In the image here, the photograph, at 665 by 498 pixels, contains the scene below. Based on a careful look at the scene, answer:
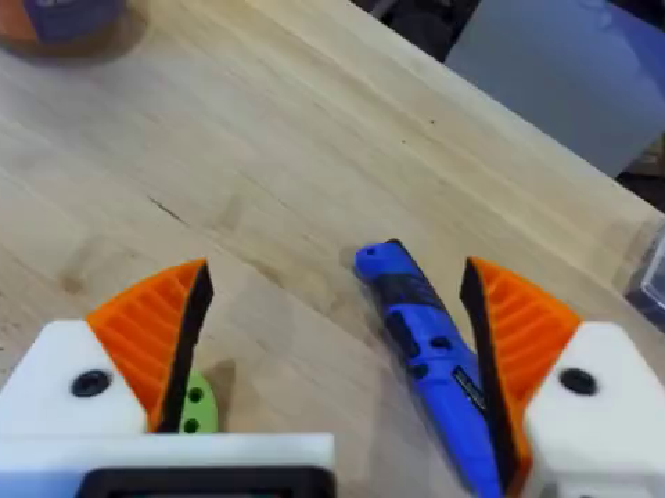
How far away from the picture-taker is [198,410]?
322 millimetres

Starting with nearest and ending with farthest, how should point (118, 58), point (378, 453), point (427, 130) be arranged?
point (378, 453) → point (118, 58) → point (427, 130)

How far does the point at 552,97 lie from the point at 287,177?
123.5 cm

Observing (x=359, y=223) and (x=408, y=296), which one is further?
(x=359, y=223)

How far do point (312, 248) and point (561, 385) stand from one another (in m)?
0.289

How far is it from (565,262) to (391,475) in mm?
259

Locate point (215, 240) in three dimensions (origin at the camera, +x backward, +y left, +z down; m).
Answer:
(-0.391, 0.091, -0.007)

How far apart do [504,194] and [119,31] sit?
38.3 centimetres

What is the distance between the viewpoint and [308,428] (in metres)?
0.356

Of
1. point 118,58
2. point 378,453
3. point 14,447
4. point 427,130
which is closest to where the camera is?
point 14,447

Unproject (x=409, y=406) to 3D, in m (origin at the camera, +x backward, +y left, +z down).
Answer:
(-0.382, -0.058, 0.118)

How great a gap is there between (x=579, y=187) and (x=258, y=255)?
343 mm

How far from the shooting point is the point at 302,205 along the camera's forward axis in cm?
42.4

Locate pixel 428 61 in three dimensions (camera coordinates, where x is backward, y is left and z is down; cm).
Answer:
(-53.4, -10.2, -19.9)

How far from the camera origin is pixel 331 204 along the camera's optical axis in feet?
1.419

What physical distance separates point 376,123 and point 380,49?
0.319ft

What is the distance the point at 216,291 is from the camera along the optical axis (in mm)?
377

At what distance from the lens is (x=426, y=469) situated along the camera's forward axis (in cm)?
36.7

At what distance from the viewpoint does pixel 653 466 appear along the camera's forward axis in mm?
110

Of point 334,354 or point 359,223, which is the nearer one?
point 334,354

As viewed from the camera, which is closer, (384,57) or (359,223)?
(359,223)

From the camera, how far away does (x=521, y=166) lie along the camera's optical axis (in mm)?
510

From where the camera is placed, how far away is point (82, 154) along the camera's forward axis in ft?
1.274
